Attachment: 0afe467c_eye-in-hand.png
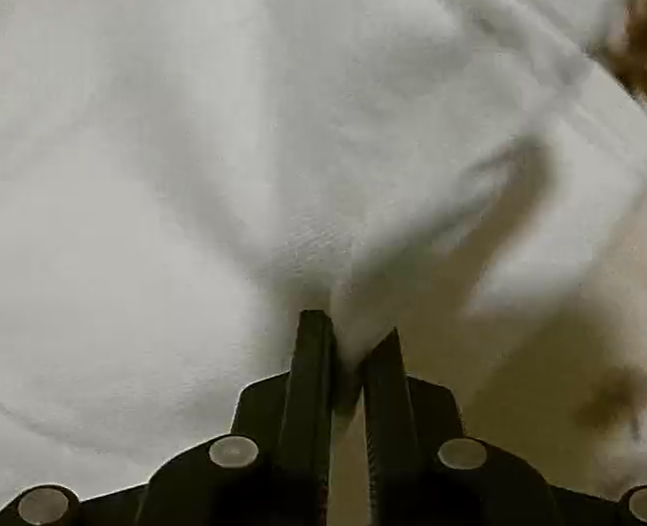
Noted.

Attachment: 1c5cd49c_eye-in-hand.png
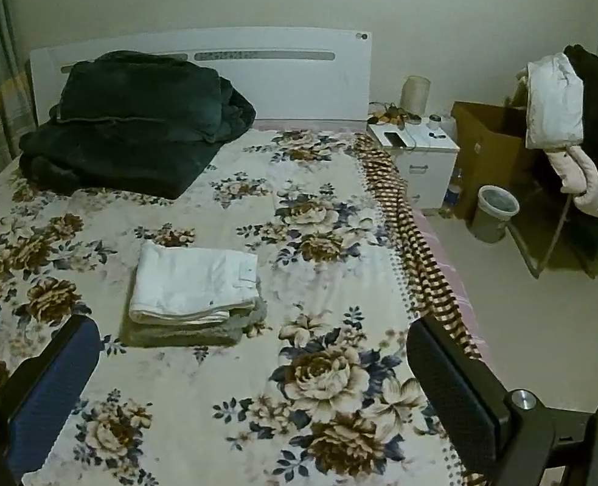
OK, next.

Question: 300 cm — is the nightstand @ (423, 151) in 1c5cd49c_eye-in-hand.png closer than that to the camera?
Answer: yes

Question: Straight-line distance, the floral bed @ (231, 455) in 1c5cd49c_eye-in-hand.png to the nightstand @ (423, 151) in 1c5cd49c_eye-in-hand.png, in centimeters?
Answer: 158.8

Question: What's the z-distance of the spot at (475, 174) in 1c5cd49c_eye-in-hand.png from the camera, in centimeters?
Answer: 188.1

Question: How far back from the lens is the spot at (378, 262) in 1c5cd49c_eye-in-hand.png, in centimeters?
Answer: 107.7

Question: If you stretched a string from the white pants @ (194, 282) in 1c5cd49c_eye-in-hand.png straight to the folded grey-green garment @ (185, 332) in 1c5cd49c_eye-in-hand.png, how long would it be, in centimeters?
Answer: 12.0

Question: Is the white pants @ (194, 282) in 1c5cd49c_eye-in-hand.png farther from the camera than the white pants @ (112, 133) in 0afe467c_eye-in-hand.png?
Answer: yes

